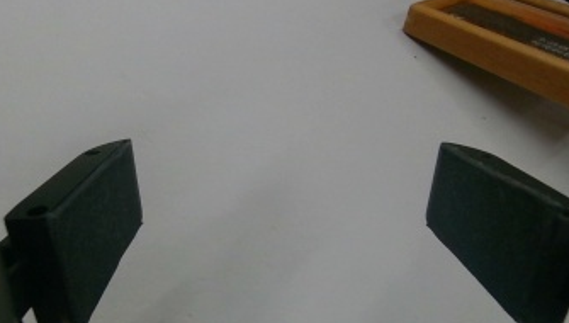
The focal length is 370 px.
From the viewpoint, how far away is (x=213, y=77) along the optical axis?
222 millimetres

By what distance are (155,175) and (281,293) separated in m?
0.080

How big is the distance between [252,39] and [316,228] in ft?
0.462

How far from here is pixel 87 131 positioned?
17.7 centimetres

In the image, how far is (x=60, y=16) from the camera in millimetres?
220

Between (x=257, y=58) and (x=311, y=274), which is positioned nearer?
(x=311, y=274)

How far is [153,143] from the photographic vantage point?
0.603 feet

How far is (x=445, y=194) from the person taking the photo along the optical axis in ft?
0.326

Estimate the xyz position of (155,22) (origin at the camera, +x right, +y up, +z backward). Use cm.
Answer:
(-8.5, 9.1, -23.8)

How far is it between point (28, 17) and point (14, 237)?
0.206 m

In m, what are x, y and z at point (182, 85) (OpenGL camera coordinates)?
(-0.059, 0.044, -0.212)

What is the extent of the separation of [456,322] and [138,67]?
21.2cm

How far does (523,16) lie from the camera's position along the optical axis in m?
0.303

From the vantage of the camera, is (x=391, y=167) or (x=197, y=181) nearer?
(x=197, y=181)

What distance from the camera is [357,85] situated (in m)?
0.252

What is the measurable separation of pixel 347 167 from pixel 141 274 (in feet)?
0.393

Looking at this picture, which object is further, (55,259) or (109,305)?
(109,305)

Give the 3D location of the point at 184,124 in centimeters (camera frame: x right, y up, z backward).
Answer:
(-5.4, 2.0, -19.6)

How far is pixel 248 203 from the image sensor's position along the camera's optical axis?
0.178m

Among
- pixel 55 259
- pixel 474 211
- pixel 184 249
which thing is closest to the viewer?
pixel 55 259

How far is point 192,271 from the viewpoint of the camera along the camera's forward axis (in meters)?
0.152

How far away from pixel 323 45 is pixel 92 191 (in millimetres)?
223

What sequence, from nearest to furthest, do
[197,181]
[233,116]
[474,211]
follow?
[474,211] < [197,181] < [233,116]
